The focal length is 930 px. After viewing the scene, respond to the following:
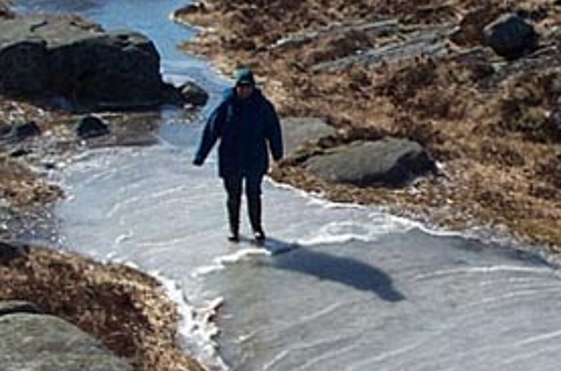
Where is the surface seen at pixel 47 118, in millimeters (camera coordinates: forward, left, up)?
(29137, 6846, 1939)

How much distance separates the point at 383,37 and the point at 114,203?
20.9 m

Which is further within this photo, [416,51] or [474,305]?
[416,51]

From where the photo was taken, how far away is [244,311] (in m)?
15.9

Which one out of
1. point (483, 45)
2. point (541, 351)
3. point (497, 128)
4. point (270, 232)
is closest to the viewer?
point (541, 351)

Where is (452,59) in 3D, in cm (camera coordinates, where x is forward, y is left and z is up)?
(3286, -607, 443)

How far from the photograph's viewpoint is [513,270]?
17.2 metres

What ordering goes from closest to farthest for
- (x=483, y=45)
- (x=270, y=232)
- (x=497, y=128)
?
(x=270, y=232)
(x=497, y=128)
(x=483, y=45)

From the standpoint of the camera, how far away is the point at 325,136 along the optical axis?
82.5 ft

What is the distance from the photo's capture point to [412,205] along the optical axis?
2084 cm

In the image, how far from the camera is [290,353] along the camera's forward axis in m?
14.4

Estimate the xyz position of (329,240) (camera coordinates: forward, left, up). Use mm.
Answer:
(18918, -989, -1106)

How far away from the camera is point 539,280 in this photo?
16.7 meters

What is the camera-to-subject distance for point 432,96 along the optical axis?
98.2ft

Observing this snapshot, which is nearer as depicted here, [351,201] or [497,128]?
[351,201]

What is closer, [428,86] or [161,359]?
[161,359]

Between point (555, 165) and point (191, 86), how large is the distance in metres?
13.9

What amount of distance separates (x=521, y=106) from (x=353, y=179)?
7513 mm

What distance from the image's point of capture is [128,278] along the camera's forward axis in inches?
680

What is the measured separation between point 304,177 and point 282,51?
61.0ft

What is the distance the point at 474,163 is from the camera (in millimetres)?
23918

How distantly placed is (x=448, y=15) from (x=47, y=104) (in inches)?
757

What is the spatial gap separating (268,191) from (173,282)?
5.67 meters
